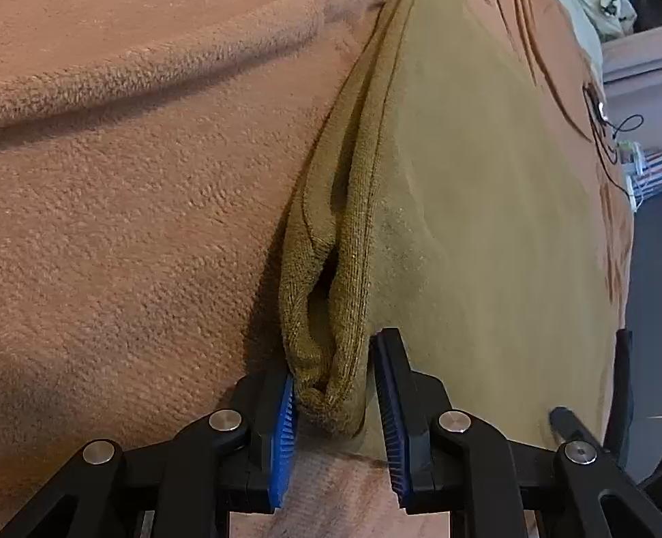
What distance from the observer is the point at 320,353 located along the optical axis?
0.108 meters

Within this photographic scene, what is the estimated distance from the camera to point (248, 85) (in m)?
0.125

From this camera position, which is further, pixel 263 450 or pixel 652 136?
pixel 652 136

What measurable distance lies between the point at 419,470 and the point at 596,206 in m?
0.769

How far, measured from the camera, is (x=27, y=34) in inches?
2.90

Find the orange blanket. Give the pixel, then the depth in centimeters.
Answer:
(59, 99), 7.4 centimeters

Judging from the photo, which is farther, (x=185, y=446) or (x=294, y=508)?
(x=294, y=508)

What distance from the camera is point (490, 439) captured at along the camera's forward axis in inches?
2.96

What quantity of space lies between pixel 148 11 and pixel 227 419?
0.375 ft

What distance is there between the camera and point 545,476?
68mm

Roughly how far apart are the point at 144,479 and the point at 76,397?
28 mm

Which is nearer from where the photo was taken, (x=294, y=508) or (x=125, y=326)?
(x=125, y=326)

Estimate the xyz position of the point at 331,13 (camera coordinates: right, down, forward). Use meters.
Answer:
(0.000, -0.107, 0.153)

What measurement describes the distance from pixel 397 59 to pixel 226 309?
123 mm

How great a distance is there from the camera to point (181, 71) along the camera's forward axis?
0.324 feet

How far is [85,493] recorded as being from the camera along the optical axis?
58 mm

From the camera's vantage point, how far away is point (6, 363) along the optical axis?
0.227 feet

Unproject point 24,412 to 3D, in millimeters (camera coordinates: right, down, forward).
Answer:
(-67, 33, 71)
